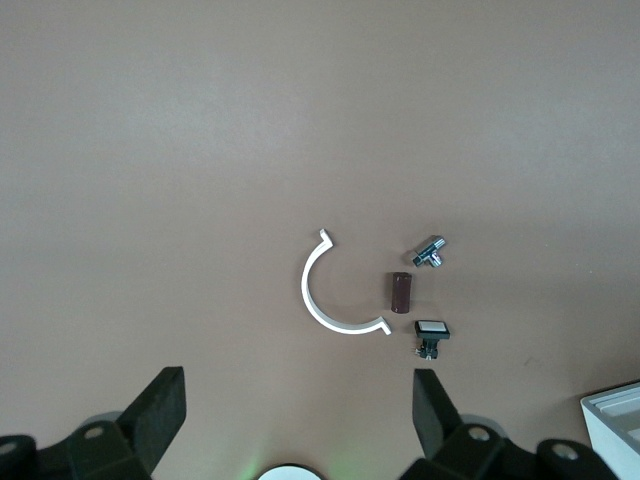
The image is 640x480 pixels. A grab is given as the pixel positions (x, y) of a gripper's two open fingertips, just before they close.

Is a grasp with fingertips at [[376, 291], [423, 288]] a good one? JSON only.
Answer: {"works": true}

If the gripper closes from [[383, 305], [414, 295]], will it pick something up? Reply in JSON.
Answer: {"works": true}

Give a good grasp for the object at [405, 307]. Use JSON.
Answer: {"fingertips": [[385, 290], [414, 291]]}

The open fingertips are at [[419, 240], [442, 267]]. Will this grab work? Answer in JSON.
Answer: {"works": true}

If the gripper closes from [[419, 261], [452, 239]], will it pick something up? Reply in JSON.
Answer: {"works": false, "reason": "finger_hits_object"}

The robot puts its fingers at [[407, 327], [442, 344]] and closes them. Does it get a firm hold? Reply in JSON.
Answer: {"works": true}

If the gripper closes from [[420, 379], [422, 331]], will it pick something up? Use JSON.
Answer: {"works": false, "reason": "finger_hits_object"}

